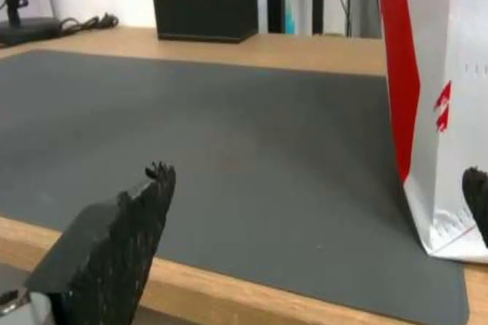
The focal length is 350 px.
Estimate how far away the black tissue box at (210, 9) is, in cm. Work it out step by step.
Physical span ~ 22.9 cm
Opposite edges: (155, 10), (257, 9)
Span in the image = sqrt((257 - 155)**2 + (10 - 9)**2) = 102 px
Distance from the camera = focal length * physical span / span in the image = 350 * 22.9 / 102 = 78.6 cm
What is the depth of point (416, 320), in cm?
20.2
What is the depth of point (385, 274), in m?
0.23
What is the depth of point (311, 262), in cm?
24.0
